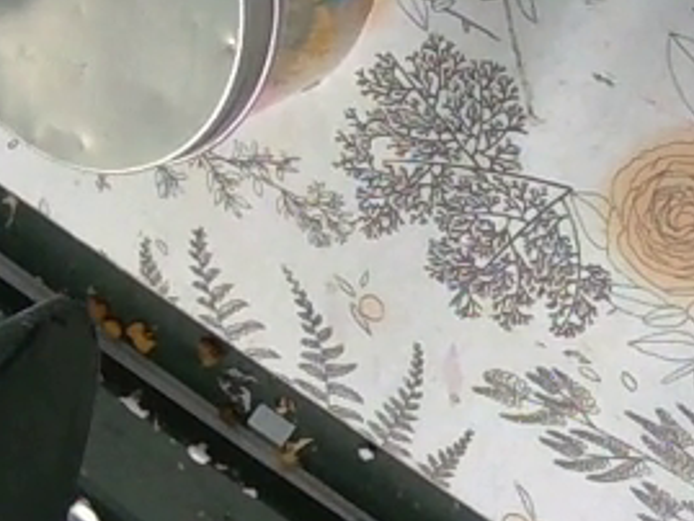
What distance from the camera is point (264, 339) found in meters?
0.329

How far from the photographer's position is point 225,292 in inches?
12.95

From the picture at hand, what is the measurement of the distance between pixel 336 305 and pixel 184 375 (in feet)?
0.270

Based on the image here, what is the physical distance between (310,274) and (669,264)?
100 millimetres

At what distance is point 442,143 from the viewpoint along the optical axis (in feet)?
0.925

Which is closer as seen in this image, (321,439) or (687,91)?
(687,91)

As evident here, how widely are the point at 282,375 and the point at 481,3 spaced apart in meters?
0.127

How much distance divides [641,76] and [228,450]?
0.595 ft

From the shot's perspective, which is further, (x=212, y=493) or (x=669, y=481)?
(x=212, y=493)

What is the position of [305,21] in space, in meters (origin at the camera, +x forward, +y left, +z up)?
(0.242, 0.009, 0.052)

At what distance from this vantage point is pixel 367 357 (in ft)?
1.034

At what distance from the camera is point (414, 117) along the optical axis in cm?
28.3

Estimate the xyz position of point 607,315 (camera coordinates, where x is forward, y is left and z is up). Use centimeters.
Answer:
(27.8, -6.6, -1.4)

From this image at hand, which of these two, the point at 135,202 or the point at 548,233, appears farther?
the point at 135,202

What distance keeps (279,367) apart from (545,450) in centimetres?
8.1

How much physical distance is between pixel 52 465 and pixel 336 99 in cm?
17.0

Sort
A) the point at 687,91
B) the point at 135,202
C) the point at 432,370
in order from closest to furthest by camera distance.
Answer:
the point at 687,91
the point at 432,370
the point at 135,202

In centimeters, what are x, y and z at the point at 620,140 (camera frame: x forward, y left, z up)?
(26.1, -6.5, 2.9)

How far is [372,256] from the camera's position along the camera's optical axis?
303mm

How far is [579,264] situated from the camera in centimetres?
27.7

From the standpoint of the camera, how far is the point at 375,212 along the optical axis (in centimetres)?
29.8

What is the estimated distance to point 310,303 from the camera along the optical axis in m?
0.317

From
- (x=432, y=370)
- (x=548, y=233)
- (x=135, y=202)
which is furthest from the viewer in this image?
(x=135, y=202)
